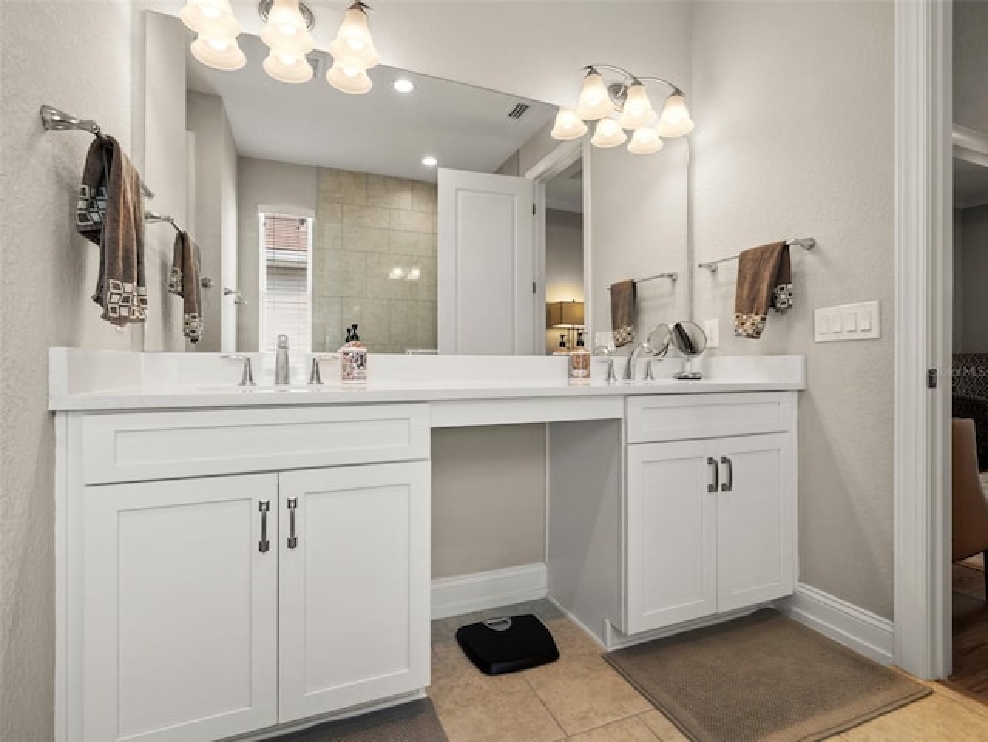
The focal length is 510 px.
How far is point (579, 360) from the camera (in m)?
1.983
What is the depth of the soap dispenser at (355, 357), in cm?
165.4
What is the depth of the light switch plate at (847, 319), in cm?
170.5
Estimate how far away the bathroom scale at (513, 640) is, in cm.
167.4
